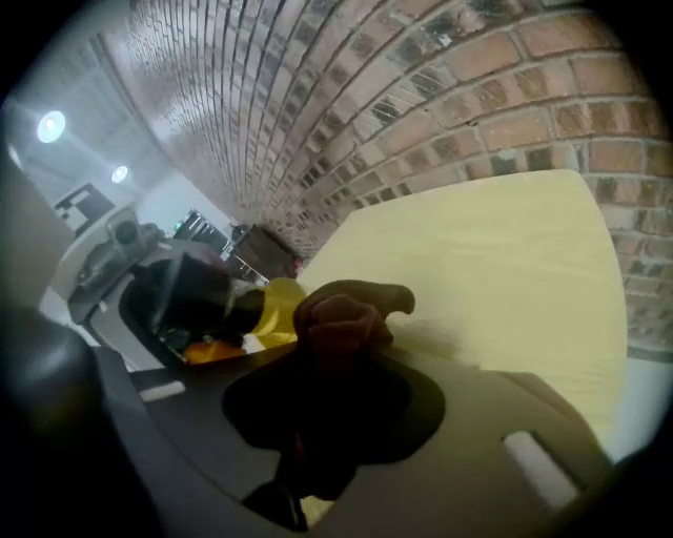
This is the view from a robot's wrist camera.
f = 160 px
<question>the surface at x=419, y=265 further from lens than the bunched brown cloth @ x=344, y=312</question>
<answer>yes</answer>
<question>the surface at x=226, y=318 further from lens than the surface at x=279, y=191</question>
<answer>no</answer>
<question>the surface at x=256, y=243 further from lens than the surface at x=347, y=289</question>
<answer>yes</answer>
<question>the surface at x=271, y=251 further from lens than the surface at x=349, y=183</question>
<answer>yes</answer>
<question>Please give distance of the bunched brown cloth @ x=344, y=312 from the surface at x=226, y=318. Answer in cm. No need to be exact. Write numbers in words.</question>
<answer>eight centimetres</answer>
